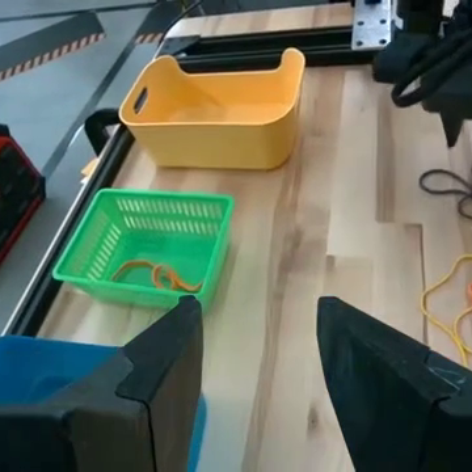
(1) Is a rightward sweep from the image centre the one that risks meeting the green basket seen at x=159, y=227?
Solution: no
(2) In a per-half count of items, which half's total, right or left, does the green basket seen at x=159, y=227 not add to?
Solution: right
